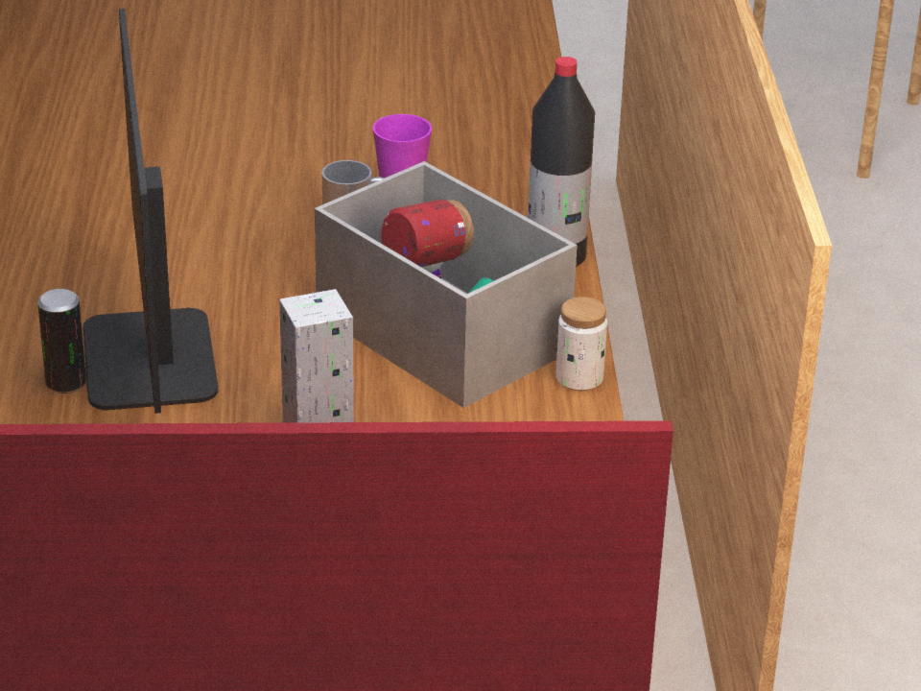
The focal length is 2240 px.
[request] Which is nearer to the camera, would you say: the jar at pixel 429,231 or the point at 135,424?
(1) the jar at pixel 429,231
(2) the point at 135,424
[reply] 2
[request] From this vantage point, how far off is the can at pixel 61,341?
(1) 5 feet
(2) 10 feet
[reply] 2
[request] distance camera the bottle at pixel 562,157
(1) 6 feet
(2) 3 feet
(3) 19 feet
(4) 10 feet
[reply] 4
